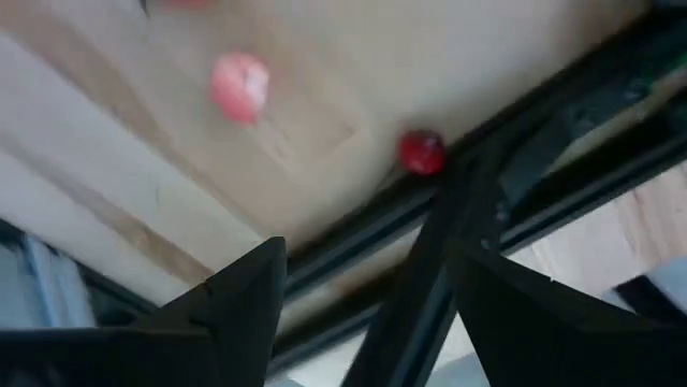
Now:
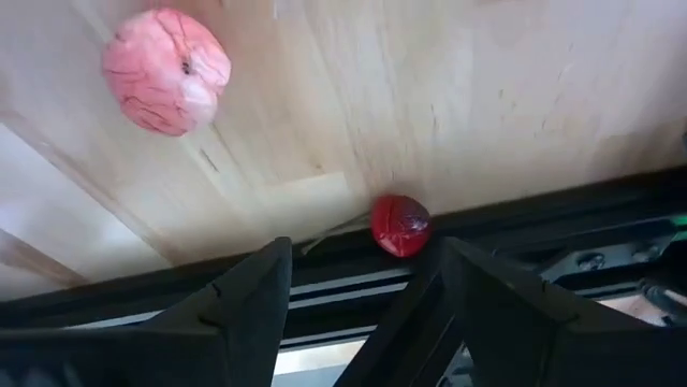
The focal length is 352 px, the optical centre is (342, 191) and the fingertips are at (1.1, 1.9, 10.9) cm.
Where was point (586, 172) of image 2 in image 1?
[555, 57]
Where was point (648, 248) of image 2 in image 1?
[629, 86]
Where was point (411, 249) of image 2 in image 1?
[435, 164]
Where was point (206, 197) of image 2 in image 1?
[282, 181]
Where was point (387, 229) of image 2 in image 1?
[413, 157]
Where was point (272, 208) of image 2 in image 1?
[328, 176]
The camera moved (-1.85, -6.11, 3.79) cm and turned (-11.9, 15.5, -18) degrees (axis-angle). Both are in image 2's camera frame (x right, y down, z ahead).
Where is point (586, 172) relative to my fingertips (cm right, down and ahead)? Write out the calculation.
In image 1: (555, 57)
Lens distortion: small
Corrected for the turn = (555, 57) rotated by (11.9, -15.5, 18) degrees = (492, 48)
Parallax in y = 48 - 172 = -124 px
Pixels from centre = 48 - 191 = -143 px
Depth = (focal length × move down - pixels from centre × move ahead) / parallax = (352 × (-6.11) - (-143) × 3.79) / (-124) = (-2150.72 - (-541.97)) / (-124) = -1608.75 / (-124) = 13.0 cm
Right of the camera ≈ 9.2 cm
Down from the camera ≈ -0.7 cm
From the fingertips = (right, down, depth) - fingertips = (9.2, -0.7, 13.0) - (1.1, 1.9, 10.9) = (8.1, -2.6, 2.1) cm
If I closed now, would that point be between the fingertips? no
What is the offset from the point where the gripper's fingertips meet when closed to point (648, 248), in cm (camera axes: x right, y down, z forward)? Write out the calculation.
In image 1: (629, 86)
Lens distortion: small
Corrected for the turn = (629, 86) rotated by (11.9, -15.5, 18) degrees = (533, 99)
Parallax in y = 99 - 248 = -149 px
Pixels from centre = 99 - 191 = -92 px
Depth = (focal length × move down - pixels from centre × move ahead) / parallax = (352 × (-6.11) - (-92) × 3.79) / (-149) = (-2150.72 - (-348.68)) / (-149) = -1802.04 / (-149) = 12.1 cm
Right of the camera ≈ 10.7 cm
Down from the camera ≈ 2.0 cm
From the fingertips = (right, down, depth) - fingertips = (10.7, 2.0, 12.1) - (1.1, 1.9, 10.9) = (9.6, 0.1, 1.2) cm
If I closed now, would that point be between the fingertips? no
